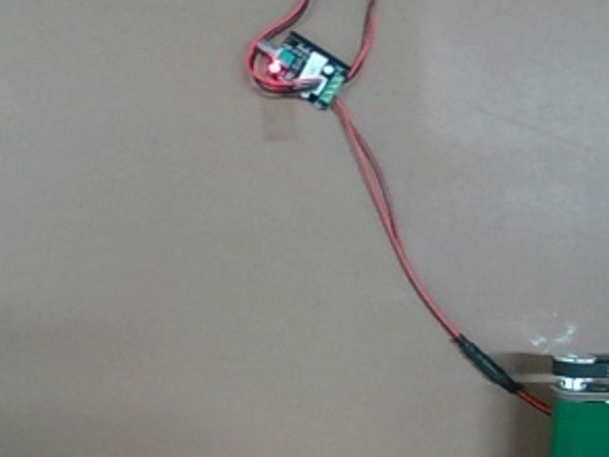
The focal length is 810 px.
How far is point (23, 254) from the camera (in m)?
0.574
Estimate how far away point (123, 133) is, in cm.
56.6
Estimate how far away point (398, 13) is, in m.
0.560
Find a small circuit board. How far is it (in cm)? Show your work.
Pixel: (298, 63)
Edge pixels: (275, 50), (339, 89)
Size in pixels = √((339 − 275)² + (89 − 50)²) = 75 px
Physical size ≈ 5.1 cm
Depth = focal length × physical size / size in pixels = 810 × 5.1 / 75 = 55.1 cm
